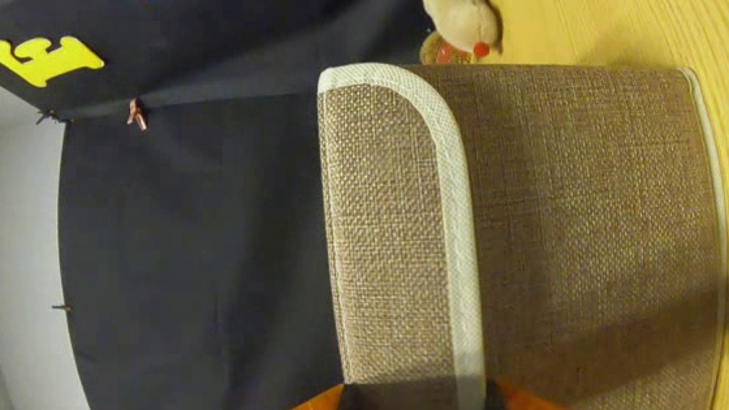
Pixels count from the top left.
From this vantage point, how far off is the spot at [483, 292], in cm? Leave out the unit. 13.6
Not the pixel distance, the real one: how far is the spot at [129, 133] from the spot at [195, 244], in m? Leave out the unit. 0.532
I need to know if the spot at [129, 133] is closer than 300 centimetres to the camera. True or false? True.
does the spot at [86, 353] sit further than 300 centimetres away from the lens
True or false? False.
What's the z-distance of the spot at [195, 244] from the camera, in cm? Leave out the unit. 125.0
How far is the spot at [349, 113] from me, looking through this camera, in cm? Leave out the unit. 14.2
